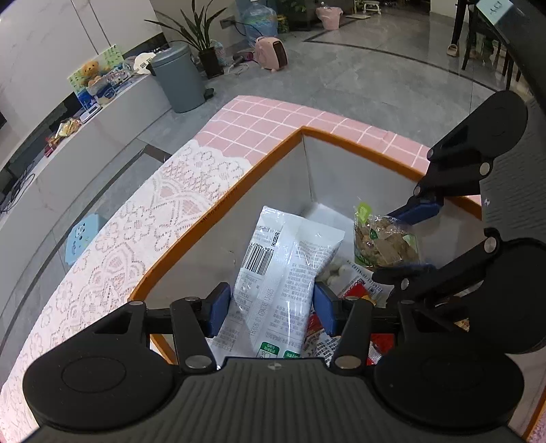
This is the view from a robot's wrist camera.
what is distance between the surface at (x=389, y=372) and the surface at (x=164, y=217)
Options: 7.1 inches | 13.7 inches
13.7 inches

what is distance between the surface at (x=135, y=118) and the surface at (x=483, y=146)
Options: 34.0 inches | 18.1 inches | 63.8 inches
63.8 inches

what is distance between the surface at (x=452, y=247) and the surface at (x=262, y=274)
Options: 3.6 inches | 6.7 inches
6.7 inches

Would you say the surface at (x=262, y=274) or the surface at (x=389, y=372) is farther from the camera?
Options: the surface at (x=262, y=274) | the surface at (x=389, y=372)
the surface at (x=262, y=274)

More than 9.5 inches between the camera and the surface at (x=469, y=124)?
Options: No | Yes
No

